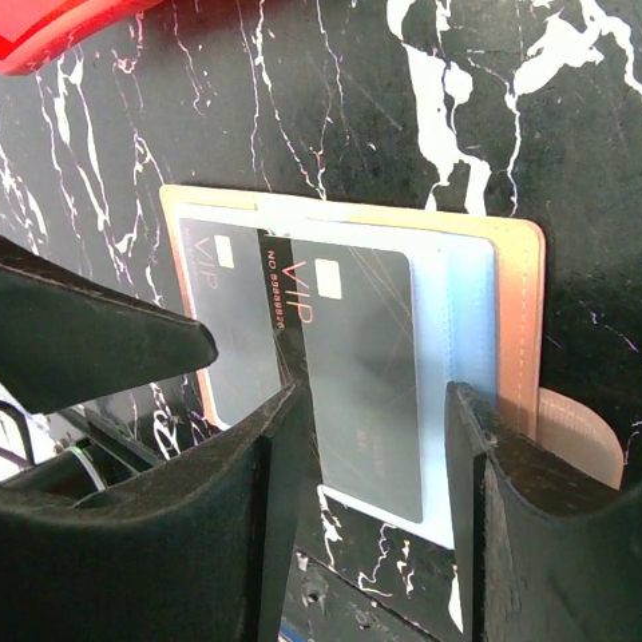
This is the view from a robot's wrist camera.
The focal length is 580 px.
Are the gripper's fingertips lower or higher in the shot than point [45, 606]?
Higher.
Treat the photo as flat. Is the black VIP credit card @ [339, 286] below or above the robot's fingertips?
Above.
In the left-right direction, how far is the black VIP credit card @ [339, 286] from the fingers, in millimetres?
11 mm to the left.
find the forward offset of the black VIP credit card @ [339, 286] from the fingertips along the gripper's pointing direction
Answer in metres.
0.033 m.
